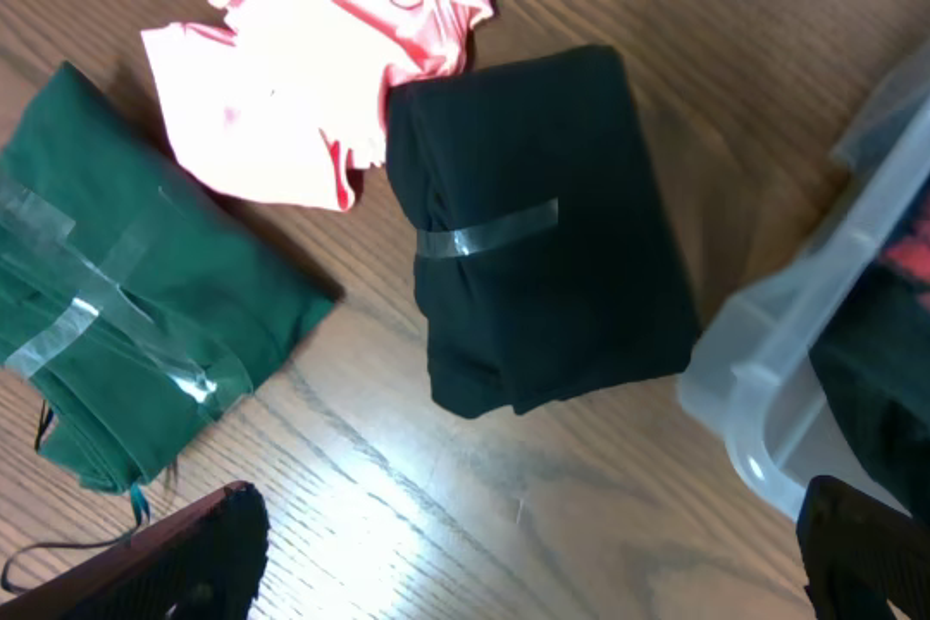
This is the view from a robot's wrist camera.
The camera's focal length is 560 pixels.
Is the coral-pink cloth located at (272, 85) beyond where the jaws end up after a 10 centimetres advance along their pointing direction? Write 1 for yes and 0 for no.
1

Does the coral-pink cloth located at (272, 85) lie on the left-hand or right-hand side of the gripper? Tell me briefly.
Left, that's it.

Suppose you drive the end effector forward by 9 centimetres. Would you still come up short of the dark cloth located at (560, 312)? Write 1 for yes and 0 for no.
1

